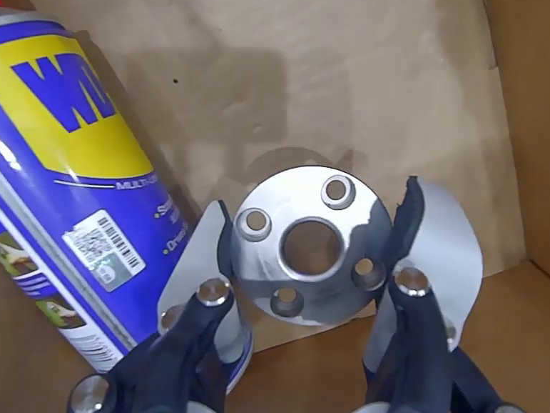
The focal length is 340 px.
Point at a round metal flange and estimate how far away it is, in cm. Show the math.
Position in the image: (289, 222)
Edges: (298, 323), (320, 166)
Size in the image = sqrt((320 - 298)**2 + (323 - 166)**2) = 159 px
Real size ~ 5.1 cm
Distance = focal length * real size / size in the image = 340 * 5.1 / 159 = 10.9 cm
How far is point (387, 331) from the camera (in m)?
0.087
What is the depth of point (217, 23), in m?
0.137
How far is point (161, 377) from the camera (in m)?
0.069
